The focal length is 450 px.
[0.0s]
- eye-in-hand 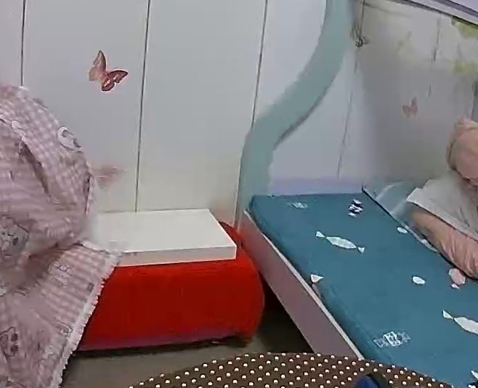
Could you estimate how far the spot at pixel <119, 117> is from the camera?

About 143cm.

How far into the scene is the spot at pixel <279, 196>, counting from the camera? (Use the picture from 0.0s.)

About 170cm.

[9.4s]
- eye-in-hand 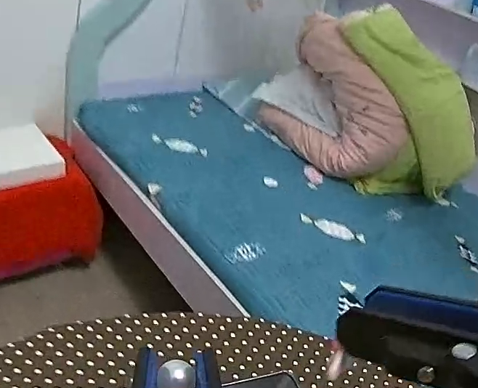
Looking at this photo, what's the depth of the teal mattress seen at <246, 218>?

About 106cm.

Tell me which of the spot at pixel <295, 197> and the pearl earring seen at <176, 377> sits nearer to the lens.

The pearl earring seen at <176, 377>.

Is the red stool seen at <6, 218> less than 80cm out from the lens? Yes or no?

No.

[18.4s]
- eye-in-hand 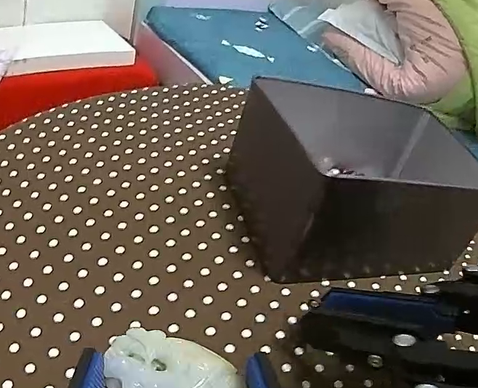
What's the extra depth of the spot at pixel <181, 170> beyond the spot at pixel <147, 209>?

About 4cm.

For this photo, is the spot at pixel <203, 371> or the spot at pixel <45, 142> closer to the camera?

The spot at pixel <203, 371>.

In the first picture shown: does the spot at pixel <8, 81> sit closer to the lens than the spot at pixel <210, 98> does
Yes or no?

Yes.

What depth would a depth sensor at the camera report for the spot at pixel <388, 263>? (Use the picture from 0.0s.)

About 132cm.

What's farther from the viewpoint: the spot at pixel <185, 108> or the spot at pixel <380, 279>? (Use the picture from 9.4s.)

The spot at pixel <185, 108>.

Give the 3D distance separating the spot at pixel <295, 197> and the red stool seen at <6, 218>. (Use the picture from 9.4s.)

About 78cm.

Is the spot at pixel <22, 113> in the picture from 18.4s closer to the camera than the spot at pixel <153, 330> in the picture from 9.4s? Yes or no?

No.

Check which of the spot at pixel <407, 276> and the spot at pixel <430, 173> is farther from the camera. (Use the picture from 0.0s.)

The spot at pixel <430, 173>.

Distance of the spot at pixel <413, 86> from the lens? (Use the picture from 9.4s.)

About 125cm.

